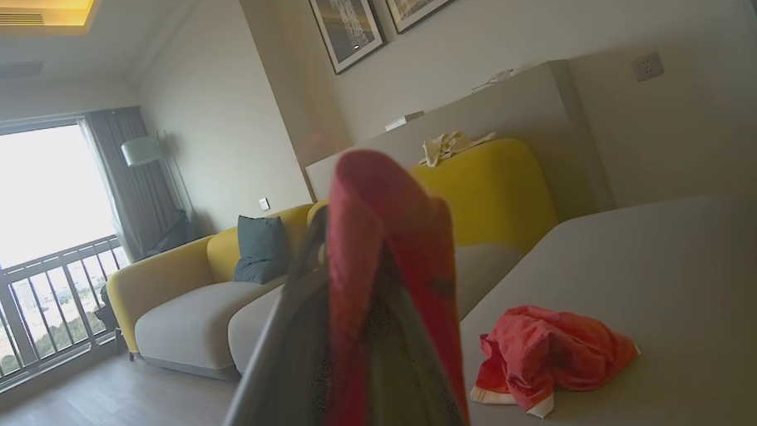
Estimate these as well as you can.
Prompt: The red garment less wide than 59 mm? (Y/N)
Response: N

Prompt: What's the range from the camera to the red garment?
Response: 510 mm

Prompt: What's your best estimate of how long the red garment is?
Response: 179 mm

Prompt: Depth reading at the seat?
Response: 709 mm

